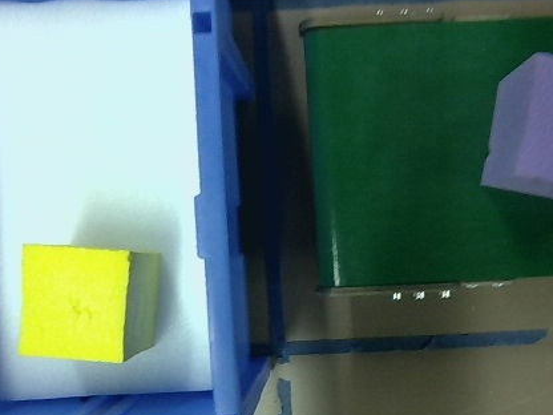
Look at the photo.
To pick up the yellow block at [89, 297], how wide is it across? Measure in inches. Approximately 3.0 inches.
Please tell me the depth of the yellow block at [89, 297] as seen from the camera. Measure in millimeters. Approximately 342 millimeters.
